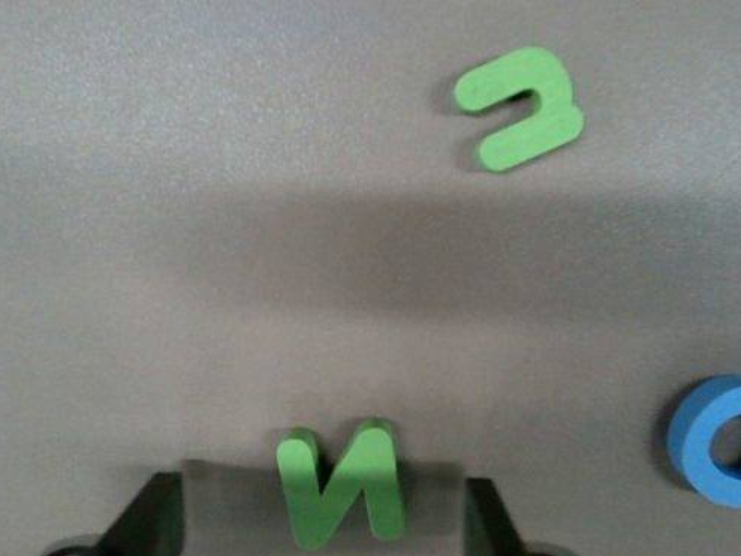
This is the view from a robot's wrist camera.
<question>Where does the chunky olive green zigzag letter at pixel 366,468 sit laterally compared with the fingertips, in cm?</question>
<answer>I'd say 1.2 cm right.</answer>
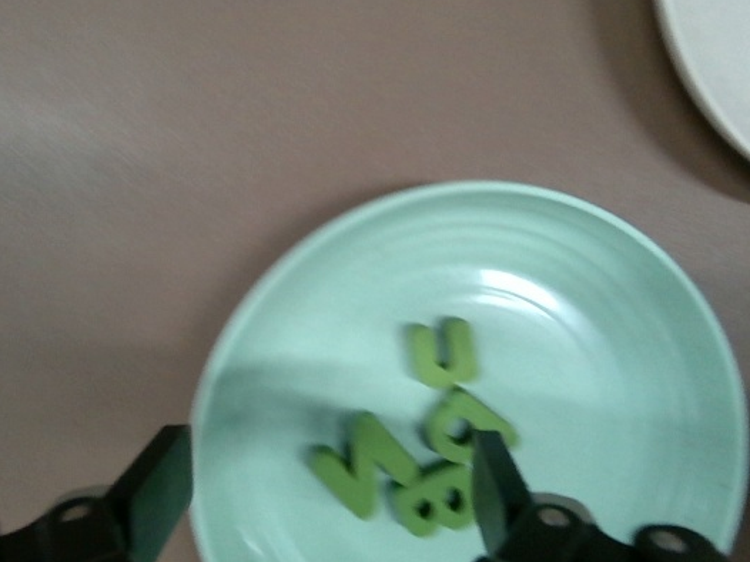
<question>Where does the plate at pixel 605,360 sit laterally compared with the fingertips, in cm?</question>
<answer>I'd say 10.3 cm right.</answer>
